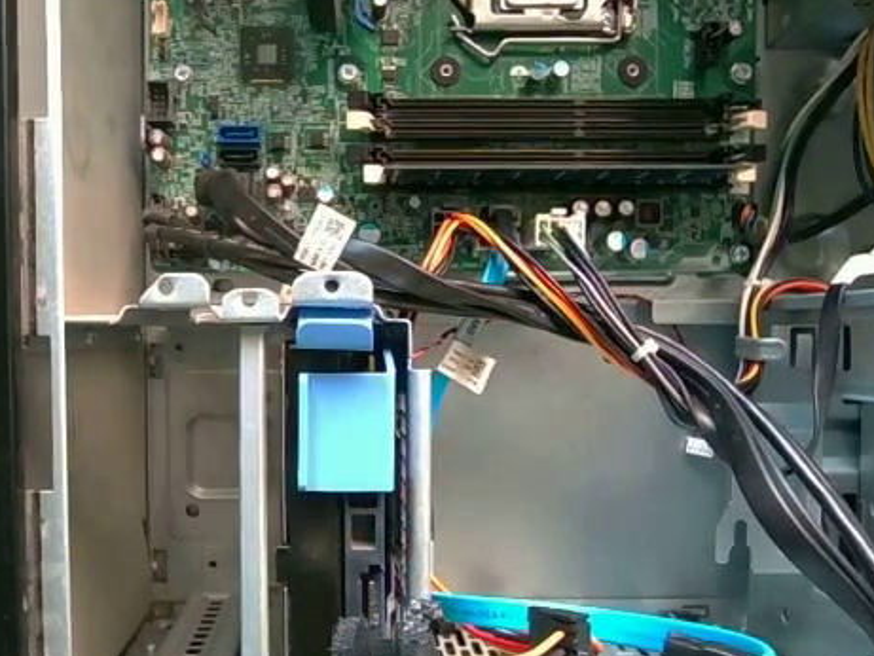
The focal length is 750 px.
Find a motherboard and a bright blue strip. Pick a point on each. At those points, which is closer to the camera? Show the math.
Motherboard: at (533, 63), depth ≈ 29.9 cm
Bright blue strip: at (626, 628), depth ≈ 18.6 cm
Compare the depths: 18.6 < 29.9
Closer to the camera: bright blue strip
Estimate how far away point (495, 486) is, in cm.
32.5
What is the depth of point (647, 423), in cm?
32.3
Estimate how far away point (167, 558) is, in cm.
32.1
